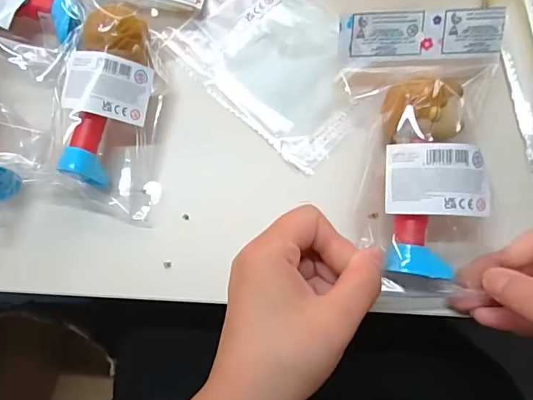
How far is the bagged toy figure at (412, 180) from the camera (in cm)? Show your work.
Opposite edges: (421, 11), (421, 314)
Actual span: about 18.6 cm
Span in pixels = 314 - 11 = 303 px
Focal length: about 440 px
Distance from the camera = focal length * actual span / span in pixels = 440 * 18.6 / 303 = 27.0 cm
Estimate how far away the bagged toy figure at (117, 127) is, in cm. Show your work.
Opposite edges: (115, 3), (107, 213)
Actual span: about 14.2 cm
Span in pixels = sqrt((115 - 107)^2 + (213 - 3)^2) = 210 px
Distance from the camera = focal length * actual span / span in pixels = 440 * 14.2 / 210 = 29.8 cm
